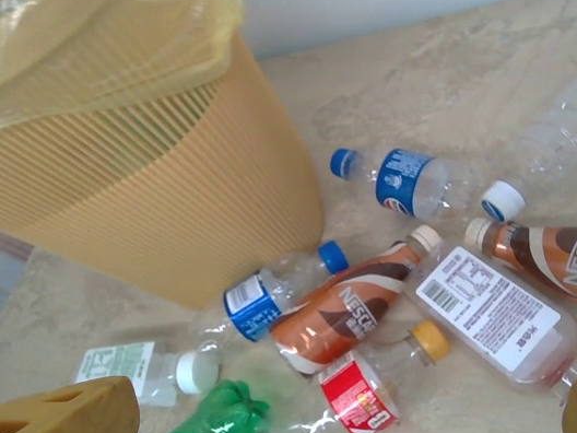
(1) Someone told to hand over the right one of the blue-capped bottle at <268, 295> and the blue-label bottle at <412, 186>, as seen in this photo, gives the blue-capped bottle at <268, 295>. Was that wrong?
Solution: Yes.
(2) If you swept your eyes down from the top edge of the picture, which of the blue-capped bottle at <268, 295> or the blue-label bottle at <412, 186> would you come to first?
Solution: The blue-label bottle.
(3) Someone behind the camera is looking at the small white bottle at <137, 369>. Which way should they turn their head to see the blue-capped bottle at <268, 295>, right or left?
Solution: Right.
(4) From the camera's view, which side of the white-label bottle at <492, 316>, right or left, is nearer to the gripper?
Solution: Left.
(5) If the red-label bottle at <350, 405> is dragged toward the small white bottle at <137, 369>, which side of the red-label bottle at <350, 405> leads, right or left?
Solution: Left.
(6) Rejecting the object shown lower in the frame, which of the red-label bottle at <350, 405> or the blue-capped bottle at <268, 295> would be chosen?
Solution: The blue-capped bottle.
